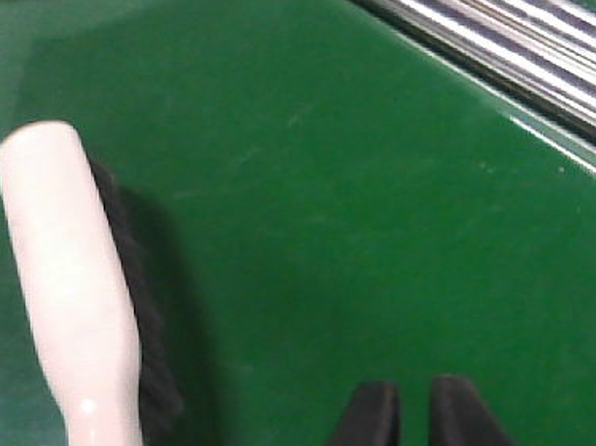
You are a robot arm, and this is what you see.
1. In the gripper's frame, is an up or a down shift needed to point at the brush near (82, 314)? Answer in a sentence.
In the gripper's own frame, pointing straight at the brush near (82, 314) requires the gripper to move down.
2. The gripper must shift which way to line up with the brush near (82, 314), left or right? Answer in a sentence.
With the gripper as reference, the brush near (82, 314) sits to the left.
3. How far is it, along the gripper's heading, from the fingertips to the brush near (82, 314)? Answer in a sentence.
For the fingertips to be even with the brush near (82, 314), the arm must advance 16.6 centimeters.
